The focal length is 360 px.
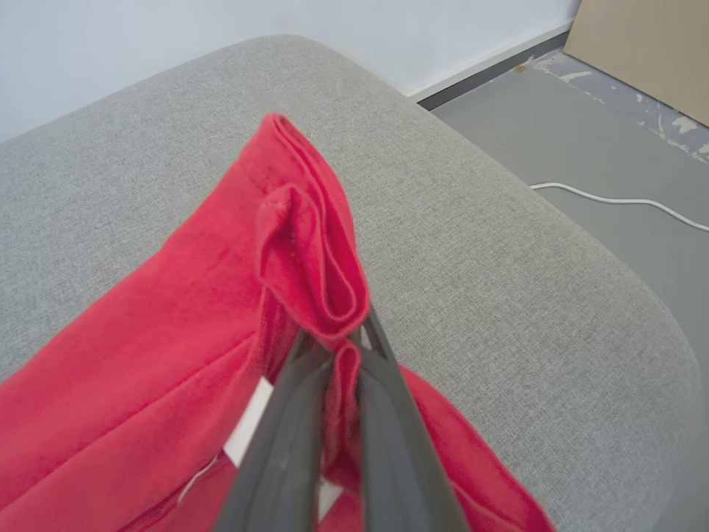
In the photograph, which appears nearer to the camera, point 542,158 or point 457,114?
point 542,158

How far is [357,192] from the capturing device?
0.786ft

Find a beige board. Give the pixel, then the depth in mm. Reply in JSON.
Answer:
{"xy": [707, 66], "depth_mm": 695}

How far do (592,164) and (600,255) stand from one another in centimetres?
61.7

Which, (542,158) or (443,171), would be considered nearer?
(443,171)

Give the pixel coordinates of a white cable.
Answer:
(676, 215)

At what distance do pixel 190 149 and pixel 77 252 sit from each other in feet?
0.345

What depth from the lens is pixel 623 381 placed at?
0.576ft

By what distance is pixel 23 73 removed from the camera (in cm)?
40.1

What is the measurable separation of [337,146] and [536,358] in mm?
192

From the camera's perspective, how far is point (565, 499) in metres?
0.149

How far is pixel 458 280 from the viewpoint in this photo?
20.2cm

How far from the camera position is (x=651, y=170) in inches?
27.25

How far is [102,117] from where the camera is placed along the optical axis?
308 millimetres

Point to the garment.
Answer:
[175,355]

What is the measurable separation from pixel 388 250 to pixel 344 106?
152 millimetres

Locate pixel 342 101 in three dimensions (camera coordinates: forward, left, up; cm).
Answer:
(30.6, 1.0, 13.4)

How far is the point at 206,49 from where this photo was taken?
495mm

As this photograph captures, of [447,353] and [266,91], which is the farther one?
[266,91]

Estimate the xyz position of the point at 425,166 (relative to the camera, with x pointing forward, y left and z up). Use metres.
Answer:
(0.258, -0.050, 0.069)
